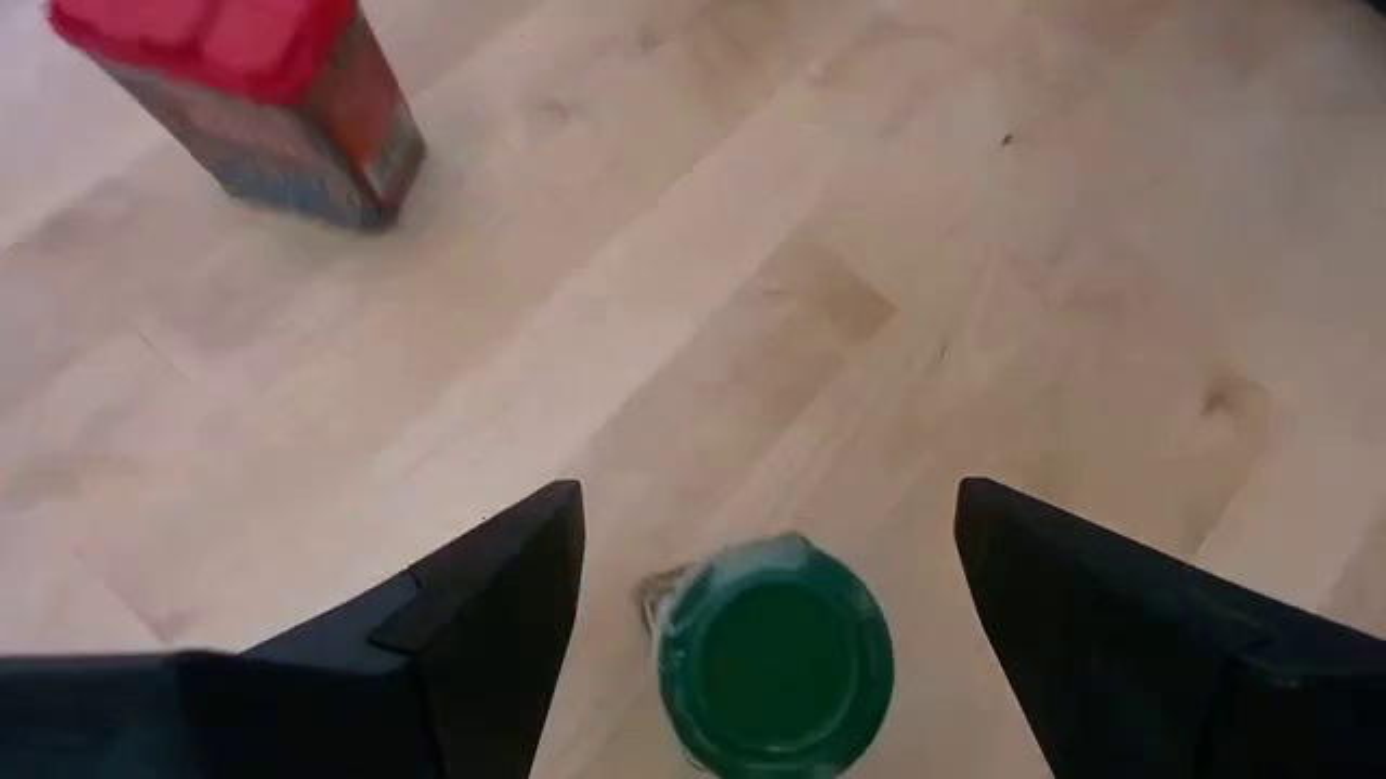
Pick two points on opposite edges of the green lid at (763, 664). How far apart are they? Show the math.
Real size: about 4.3 cm
Opposite edges: (660, 687), (891, 637)
Apparent size = sqrt((891 - 660)^2 + (687 - 637)^2) = 236 px
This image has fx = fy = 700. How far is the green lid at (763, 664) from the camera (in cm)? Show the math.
Distance from the camera = focal length * real size / apparent size = 700 * 4.3 / 236 = 12.8 cm
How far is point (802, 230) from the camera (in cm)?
26.8
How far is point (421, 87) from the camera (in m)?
0.267
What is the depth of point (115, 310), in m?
0.234
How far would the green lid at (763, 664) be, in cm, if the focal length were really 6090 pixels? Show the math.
Distance from the camera = focal length * real size / apparent size = 6090 * 4.3 / 236 = 111.0 cm
